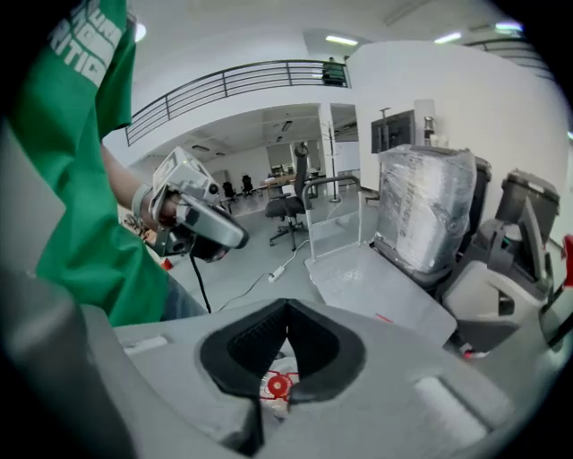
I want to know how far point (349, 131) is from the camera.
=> 477 cm
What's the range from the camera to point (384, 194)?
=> 97 cm
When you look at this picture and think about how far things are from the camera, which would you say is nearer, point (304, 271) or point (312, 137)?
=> point (304, 271)
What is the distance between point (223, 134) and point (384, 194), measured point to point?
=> 463 cm
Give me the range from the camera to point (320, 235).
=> 106 cm
